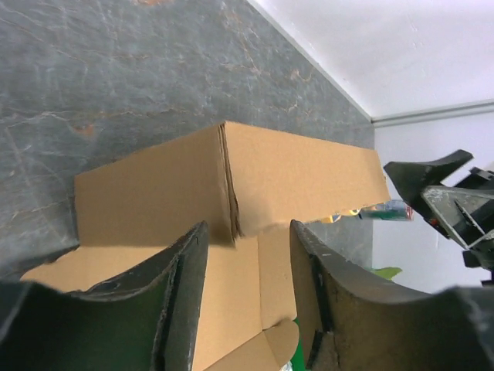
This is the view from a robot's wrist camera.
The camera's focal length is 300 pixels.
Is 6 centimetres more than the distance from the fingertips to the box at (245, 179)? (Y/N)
Y.
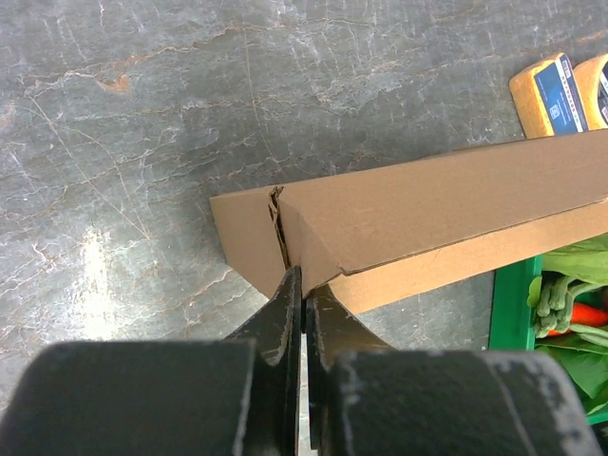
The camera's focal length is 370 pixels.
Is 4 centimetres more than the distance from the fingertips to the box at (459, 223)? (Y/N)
N.
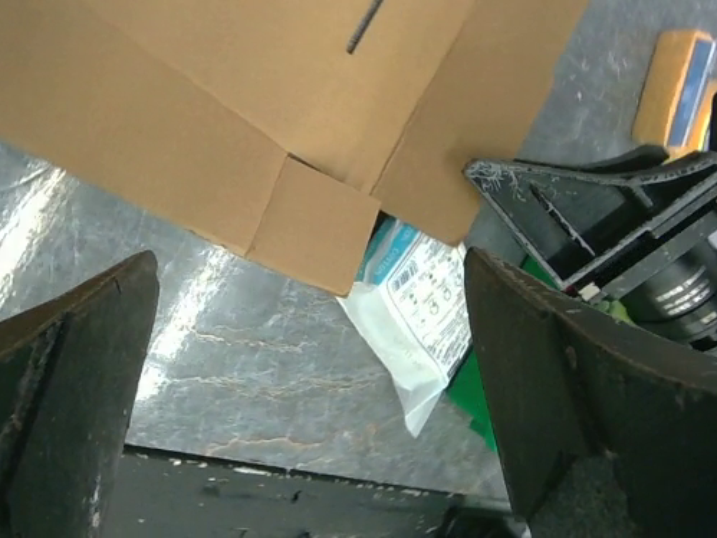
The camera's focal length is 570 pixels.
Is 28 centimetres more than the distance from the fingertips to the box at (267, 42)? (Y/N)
Y.
